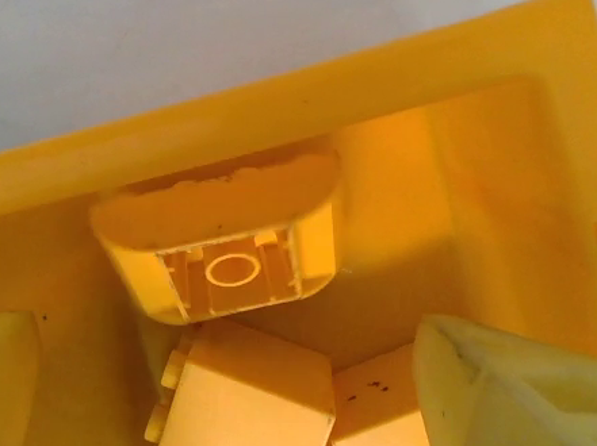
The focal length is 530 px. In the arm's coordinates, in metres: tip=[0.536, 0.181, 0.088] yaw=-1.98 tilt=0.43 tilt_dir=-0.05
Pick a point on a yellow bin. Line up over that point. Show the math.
Yellow bin: pixel (467, 47)
Going straight down, the gripper lands at: (248, 284)
Gap right in the picture ≈ 0.035 m
Gap up in the picture ≈ 0.049 m
Picture right, in the arm's axes = (cos(yaw), sin(yaw)) = (cos(-1.98), sin(-1.98)) = (-0.398, -0.917)
Picture up, in the arm's axes = (-sin(yaw), cos(yaw)) = (0.917, -0.398)
Move = gap right · picture right + gap up · picture up = 0.035 · (-0.398, -0.917) + 0.049 · (0.917, -0.398) = (0.031, -0.052) m
New position = tip + move = (0.536, 0.181) + (0.031, -0.052) = (0.567, 0.129) m
Distance to move = √(0.031² + (-0.052)²) = 0.061 m
Lined up to begin with (within 0.02 m)? 0.061 ≥ 0.02, so no
